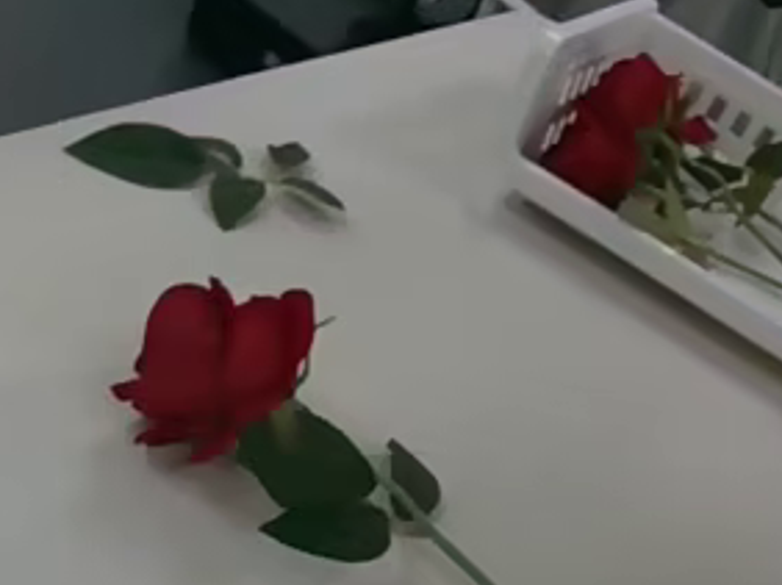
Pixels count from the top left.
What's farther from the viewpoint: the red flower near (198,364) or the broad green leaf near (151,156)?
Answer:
broad green leaf
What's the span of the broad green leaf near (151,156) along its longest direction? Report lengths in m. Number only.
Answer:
0.064
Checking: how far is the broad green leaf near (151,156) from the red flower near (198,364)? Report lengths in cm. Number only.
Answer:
25.7
